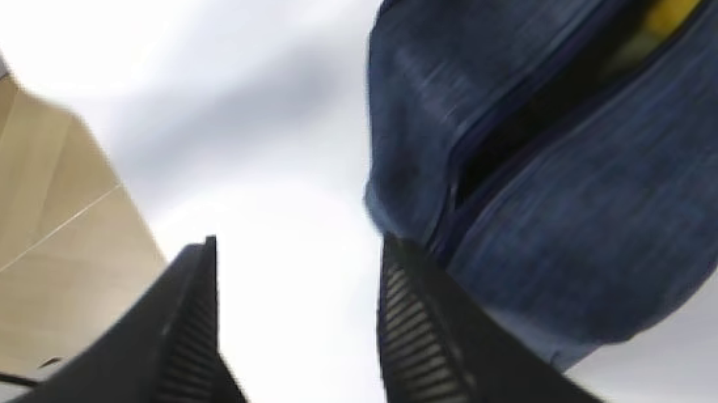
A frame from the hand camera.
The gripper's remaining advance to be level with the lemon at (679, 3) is 5.9cm.
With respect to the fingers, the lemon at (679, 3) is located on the right.
